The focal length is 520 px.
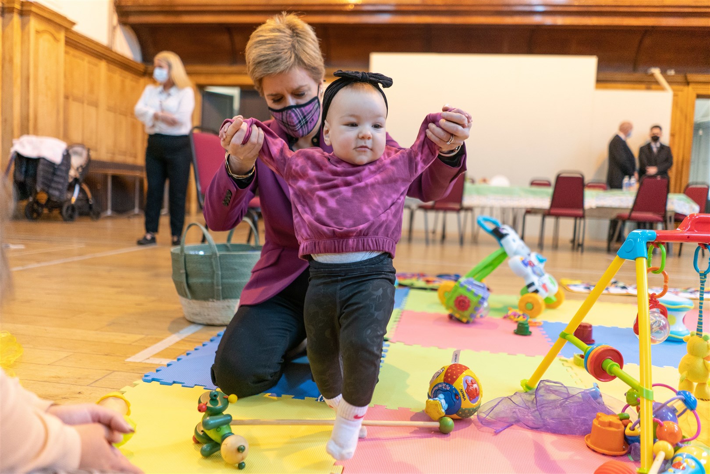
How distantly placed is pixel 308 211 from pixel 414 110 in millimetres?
7279

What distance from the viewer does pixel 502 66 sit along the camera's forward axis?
26.2ft

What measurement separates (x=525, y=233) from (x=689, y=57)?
394 cm

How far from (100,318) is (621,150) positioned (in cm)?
713

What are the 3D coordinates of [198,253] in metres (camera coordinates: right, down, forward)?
(-0.63, 0.07, 2.10)

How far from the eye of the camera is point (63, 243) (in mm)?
4434

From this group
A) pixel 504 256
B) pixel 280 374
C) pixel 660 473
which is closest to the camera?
pixel 660 473

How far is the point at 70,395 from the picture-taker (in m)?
1.37

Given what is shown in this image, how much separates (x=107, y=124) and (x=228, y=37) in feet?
8.31

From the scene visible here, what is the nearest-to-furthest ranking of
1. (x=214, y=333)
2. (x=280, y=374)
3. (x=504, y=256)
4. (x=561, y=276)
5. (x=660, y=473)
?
(x=660, y=473), (x=280, y=374), (x=214, y=333), (x=504, y=256), (x=561, y=276)

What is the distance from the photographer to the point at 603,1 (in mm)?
8188

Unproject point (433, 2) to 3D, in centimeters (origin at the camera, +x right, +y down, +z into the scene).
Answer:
(127, -379, 843)

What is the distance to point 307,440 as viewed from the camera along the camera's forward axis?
3.98ft

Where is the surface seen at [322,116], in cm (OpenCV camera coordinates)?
(-8, -28, 122)

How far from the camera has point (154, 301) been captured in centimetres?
252

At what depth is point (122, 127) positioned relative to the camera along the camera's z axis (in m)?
9.05

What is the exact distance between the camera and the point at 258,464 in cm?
111

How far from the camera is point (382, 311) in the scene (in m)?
1.06

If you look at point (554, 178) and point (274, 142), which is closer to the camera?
point (274, 142)

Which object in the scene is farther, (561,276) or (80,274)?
(561,276)

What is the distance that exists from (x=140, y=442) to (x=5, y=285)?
20.8 inches

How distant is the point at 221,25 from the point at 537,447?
9.07 metres

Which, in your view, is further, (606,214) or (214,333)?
(606,214)
